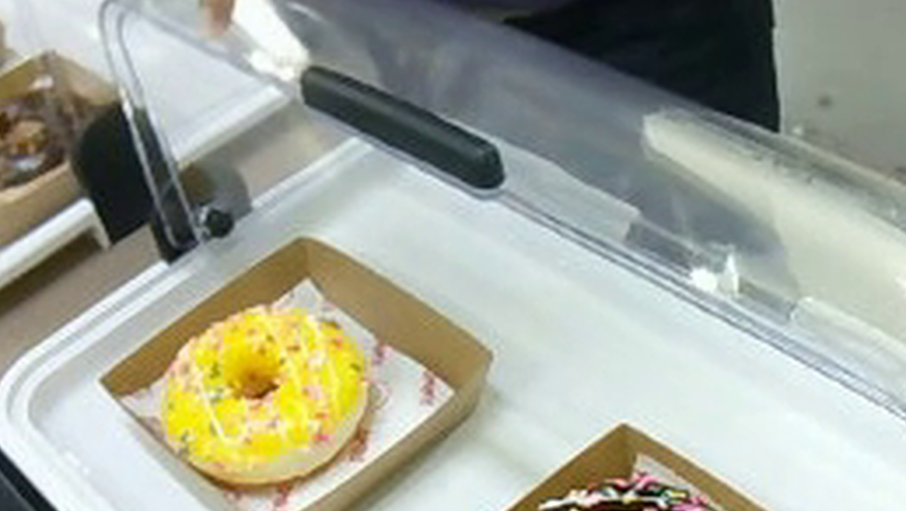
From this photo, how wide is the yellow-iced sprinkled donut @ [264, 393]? 9.2 centimeters
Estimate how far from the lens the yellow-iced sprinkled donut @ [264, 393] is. 57.9 centimeters
